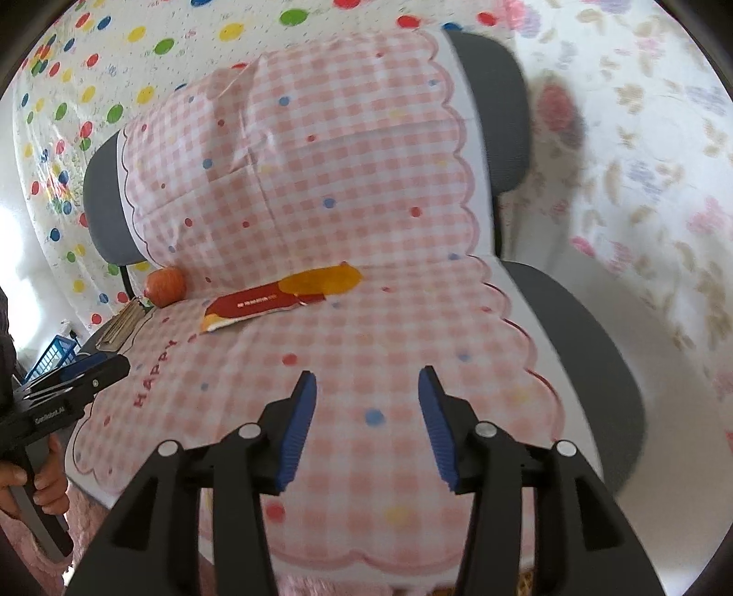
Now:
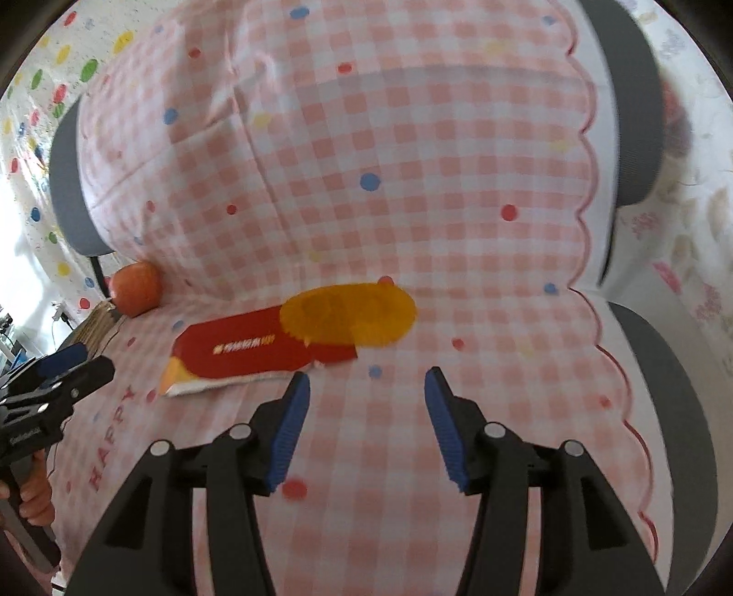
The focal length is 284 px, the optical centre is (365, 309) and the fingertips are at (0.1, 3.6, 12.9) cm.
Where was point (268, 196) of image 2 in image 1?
[269, 215]
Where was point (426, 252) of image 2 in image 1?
[367, 243]
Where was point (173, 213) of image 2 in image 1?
[206, 227]
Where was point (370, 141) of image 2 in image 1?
[327, 179]
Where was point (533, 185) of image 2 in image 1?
[428, 192]
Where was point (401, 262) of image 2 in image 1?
[352, 250]
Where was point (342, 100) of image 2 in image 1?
[311, 157]
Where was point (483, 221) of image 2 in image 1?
[400, 219]
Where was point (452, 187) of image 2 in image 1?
[377, 200]
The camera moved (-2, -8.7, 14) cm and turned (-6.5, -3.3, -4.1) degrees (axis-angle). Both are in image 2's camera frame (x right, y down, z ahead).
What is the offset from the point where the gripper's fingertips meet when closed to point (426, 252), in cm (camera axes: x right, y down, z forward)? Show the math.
Match in image 1: (367, 243)
Lens distortion: small
With the camera's turn undone = (367, 243) rotated by (6.5, 3.3, 4.1) degrees = (390, 209)
Shift in y = 209 - 252 = -43 px
Pixels from centre = 209 - 309 = -100 px
Depth = (focal length × move down - pixels from centre × move ahead) / shift = (284 × (-8.7) - (-100) × 14) / (-43) = (-2470.8 - (-1400)) / (-43) = -1070.8 / (-43) = 24.9 cm
Right of the camera ≈ 5.5 cm
Down from the camera ≈ -5.1 cm
Offset = (right, down, depth) - fingertips = (5.5, -5.1, 24.9) - (0.1, 3.6, 12.9) = (5.4, -8.7, 12.0) cm
Between the fingers? no
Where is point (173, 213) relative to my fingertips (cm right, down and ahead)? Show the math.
Match in image 1: (206, 227)
Lens distortion: too large to triangulate
Estimated depth ≈ 21.7 cm
Right of the camera ≈ -18.6 cm
Down from the camera ≈ -9.3 cm
Offset = (right, down, depth) - fingertips = (-18.6, -9.3, 21.7) - (0.1, 3.6, 12.9) = (-18.7, -12.9, 8.8) cm
Between the fingers? no
